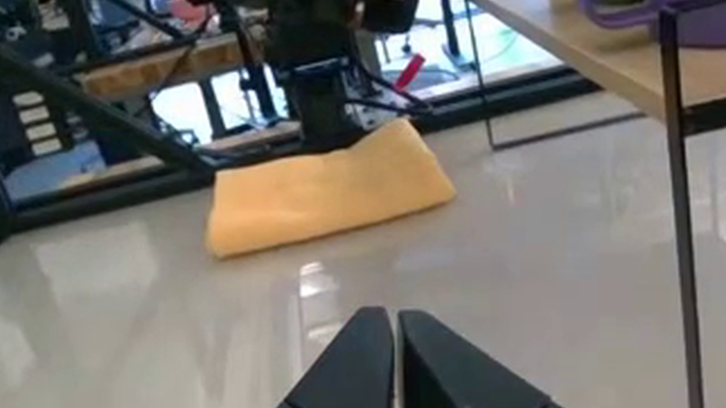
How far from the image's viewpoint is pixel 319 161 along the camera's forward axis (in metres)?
0.666

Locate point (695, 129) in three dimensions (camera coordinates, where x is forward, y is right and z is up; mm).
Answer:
(254, 114, 25)

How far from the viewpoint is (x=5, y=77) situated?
0.703 meters

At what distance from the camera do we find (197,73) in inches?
69.53

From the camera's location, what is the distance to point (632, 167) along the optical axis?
22.78 inches

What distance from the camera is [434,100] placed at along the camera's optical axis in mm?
811

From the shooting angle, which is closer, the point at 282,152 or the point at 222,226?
the point at 222,226

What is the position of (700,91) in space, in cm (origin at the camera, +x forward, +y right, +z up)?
(25.8, 11.7, 3.9)

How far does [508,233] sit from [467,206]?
0.061 metres

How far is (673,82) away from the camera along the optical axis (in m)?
0.249

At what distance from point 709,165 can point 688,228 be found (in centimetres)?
31.5

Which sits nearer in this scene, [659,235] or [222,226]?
[659,235]

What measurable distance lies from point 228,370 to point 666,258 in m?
0.272

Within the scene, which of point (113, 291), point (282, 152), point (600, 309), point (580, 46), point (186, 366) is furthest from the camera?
point (282, 152)

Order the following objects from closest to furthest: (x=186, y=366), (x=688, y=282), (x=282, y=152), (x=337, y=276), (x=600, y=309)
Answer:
1. (x=688, y=282)
2. (x=600, y=309)
3. (x=186, y=366)
4. (x=337, y=276)
5. (x=282, y=152)

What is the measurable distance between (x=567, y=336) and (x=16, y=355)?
376 mm

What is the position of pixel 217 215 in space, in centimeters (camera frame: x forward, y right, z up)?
(59.1, -11.8, -0.9)

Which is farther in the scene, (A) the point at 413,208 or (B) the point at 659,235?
(A) the point at 413,208

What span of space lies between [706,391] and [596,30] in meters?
0.183

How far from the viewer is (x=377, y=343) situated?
0.297 feet

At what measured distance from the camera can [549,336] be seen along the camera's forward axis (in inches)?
15.77

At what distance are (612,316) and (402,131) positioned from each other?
11.86 inches

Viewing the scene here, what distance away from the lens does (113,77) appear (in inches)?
69.09
